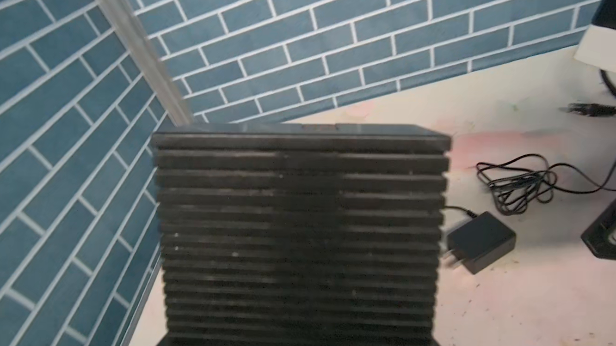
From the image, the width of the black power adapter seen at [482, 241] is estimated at 0.055 metres.
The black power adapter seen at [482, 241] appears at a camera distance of 0.298 metres.
